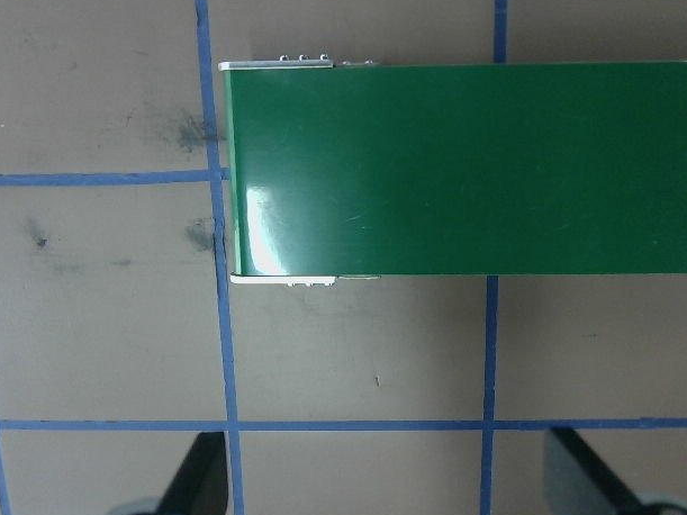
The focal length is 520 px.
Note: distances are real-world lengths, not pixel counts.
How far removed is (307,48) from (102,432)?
406 millimetres

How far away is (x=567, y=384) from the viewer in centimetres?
47.5

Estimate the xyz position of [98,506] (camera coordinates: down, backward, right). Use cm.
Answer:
(25.0, -52.3, -24.6)

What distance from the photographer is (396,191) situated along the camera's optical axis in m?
0.380

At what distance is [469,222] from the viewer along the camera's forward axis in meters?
0.381

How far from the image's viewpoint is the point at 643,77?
1.169ft

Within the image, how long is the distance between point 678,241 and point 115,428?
0.514 metres

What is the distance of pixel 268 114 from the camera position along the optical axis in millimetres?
372

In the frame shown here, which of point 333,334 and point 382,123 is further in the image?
point 333,334

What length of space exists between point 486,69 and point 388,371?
271 mm

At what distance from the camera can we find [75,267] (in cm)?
47.3

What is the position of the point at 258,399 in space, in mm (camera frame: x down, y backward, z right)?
(134, -491, -80)

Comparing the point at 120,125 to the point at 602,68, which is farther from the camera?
the point at 120,125

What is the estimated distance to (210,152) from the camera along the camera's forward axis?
447 millimetres

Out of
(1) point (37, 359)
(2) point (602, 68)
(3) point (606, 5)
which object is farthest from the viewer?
(1) point (37, 359)

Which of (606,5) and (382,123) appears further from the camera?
(606,5)

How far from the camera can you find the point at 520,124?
0.367 meters

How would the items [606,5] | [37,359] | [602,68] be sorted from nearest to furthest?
[602,68]
[606,5]
[37,359]

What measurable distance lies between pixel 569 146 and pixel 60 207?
42.5cm

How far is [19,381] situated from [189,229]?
9.01 inches

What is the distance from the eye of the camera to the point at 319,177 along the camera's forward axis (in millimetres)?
380

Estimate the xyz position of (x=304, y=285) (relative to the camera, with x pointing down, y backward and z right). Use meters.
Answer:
(0.025, -0.467, -0.035)

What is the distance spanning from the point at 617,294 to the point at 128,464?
48.6 centimetres
